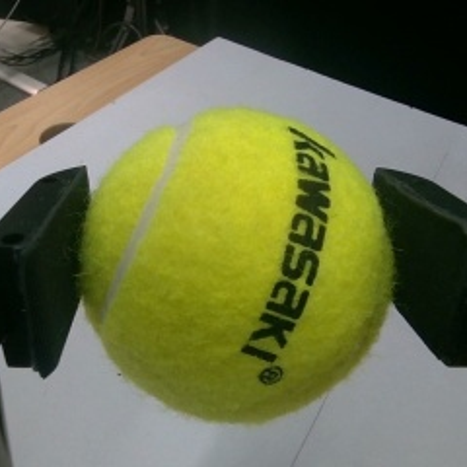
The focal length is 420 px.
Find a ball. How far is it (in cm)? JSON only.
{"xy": [232, 263], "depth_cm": 7.5}
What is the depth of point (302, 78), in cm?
48.0
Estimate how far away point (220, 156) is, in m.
0.08
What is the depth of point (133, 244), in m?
0.08
